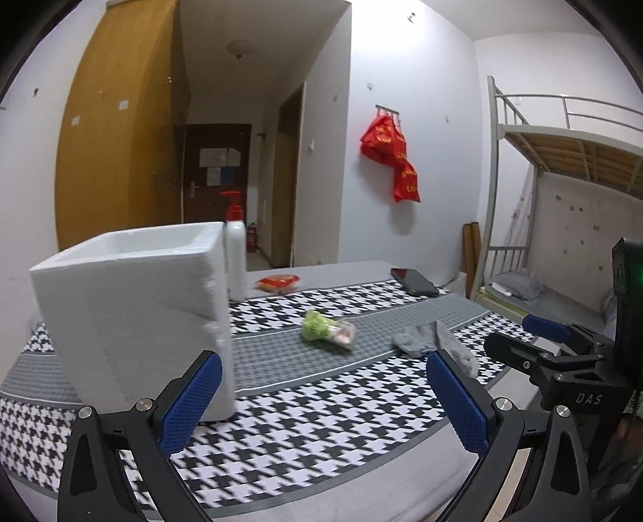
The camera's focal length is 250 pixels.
From the camera's viewpoint, the closer of pixel x=332, y=104 and pixel x=280, y=137 is pixel x=332, y=104.
The segment joining pixel x=280, y=137 and pixel x=396, y=285 has a length of 2.7 m.
Along the camera's viewing axis, pixel x=506, y=257 is 1.6 m out.
